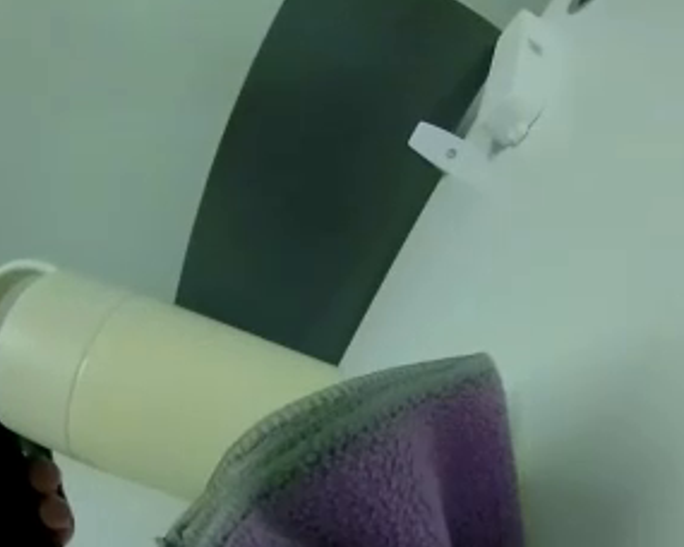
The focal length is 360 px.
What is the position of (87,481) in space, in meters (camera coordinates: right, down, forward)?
(-0.637, 0.437, 0.709)

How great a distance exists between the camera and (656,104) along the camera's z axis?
0.455 ft

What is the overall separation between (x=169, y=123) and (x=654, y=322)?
701mm

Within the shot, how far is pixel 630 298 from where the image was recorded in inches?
4.22

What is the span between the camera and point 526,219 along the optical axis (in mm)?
211

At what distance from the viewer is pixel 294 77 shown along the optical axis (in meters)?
0.420

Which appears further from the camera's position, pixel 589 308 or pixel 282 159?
pixel 282 159

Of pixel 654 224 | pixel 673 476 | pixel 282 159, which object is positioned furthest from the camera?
pixel 282 159

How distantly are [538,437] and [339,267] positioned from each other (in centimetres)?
39.1

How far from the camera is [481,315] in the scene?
0.692ft

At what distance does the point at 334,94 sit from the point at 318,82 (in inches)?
0.90

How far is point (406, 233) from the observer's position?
480 millimetres

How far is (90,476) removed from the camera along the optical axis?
28.46 inches

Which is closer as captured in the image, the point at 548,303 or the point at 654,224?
the point at 654,224

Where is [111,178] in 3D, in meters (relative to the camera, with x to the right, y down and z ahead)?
(-0.406, -0.186, 0.640)

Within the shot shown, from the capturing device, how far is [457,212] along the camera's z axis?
0.341 m

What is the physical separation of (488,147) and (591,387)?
29.1 centimetres
